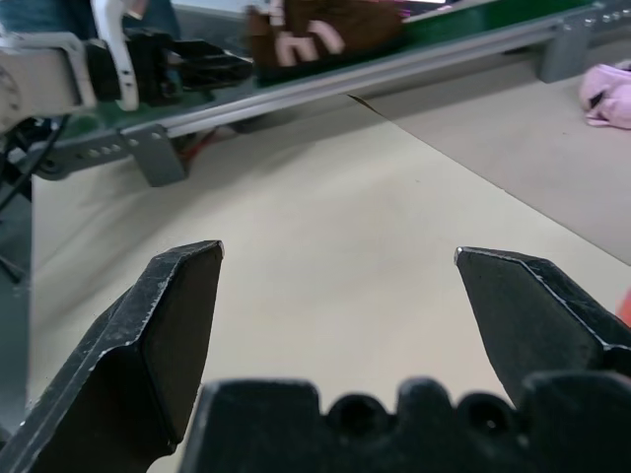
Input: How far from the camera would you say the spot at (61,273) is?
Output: roughly 369 millimeters
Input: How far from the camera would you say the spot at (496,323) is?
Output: roughly 86 millimeters
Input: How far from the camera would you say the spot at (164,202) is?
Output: roughly 419 millimeters
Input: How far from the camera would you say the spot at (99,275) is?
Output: roughly 359 millimeters
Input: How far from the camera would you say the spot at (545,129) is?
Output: roughly 382 millimeters
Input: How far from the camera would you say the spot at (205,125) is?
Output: roughly 371 millimeters
